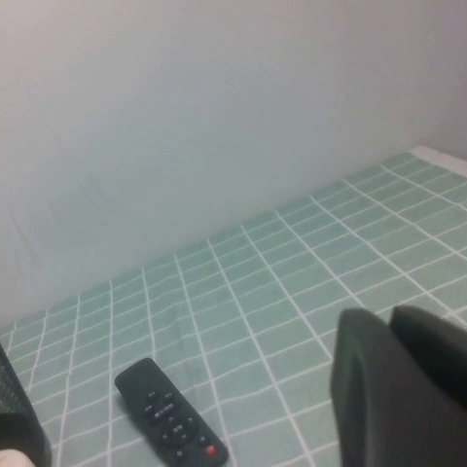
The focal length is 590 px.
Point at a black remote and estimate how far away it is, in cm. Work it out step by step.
Position in the image: (174, 427)
Edge pixels: (149, 437), (188, 404)
Apparent size = √((188 - 149)² + (437 - 404)²) = 51 px
Physical size ≈ 4.1 cm
Depth = focal length × physical size / apparent size = 590 × 4.1 / 51 = 47.4 cm
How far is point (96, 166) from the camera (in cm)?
74.7
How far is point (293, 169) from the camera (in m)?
0.785
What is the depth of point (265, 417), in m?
0.454
